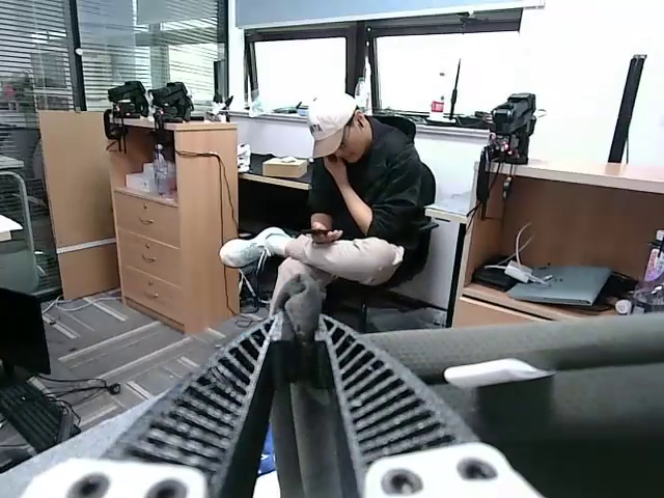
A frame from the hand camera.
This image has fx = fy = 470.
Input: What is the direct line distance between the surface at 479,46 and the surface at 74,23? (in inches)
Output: 81.5in
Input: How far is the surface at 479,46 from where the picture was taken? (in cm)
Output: 204.8cm
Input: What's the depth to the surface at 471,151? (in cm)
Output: 201.2cm
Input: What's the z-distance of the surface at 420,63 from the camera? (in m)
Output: 2.240m
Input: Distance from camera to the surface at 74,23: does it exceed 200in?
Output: no
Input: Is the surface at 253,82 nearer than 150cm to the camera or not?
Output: no
